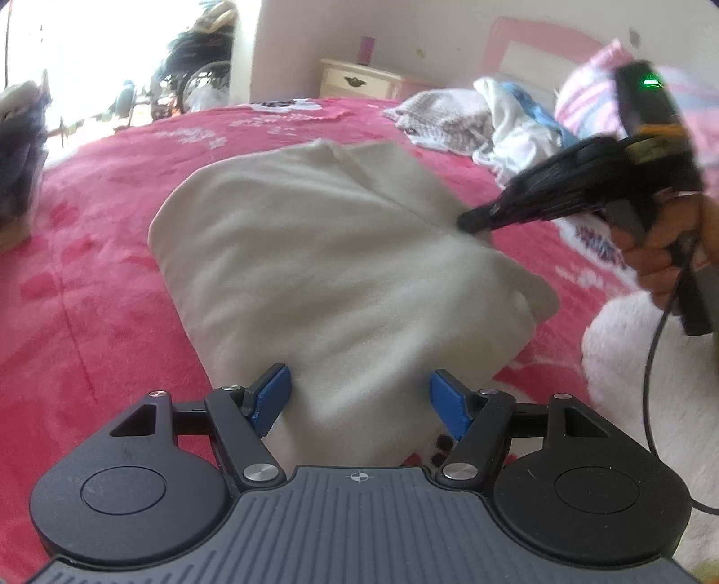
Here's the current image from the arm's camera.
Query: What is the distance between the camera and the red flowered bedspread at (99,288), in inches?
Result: It's 8.7 inches away.
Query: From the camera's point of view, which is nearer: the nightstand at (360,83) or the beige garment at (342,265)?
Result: It looks like the beige garment is nearer.
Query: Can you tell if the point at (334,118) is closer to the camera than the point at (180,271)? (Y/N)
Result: N
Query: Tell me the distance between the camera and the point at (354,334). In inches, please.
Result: Approximately 6.2 inches.
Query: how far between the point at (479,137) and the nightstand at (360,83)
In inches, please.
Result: Around 37.6 inches, point to point.
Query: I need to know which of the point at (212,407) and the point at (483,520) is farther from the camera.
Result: The point at (212,407) is deeper.
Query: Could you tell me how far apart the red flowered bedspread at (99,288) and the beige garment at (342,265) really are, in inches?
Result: Roughly 8.7 inches.
